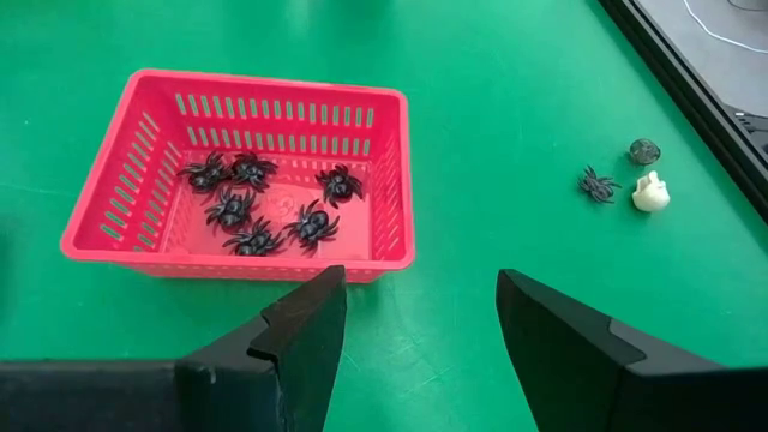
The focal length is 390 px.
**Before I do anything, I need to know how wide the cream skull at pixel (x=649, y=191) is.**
Somewhere near 25 millimetres.

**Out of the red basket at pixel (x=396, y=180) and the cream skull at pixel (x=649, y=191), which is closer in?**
The red basket, I think.

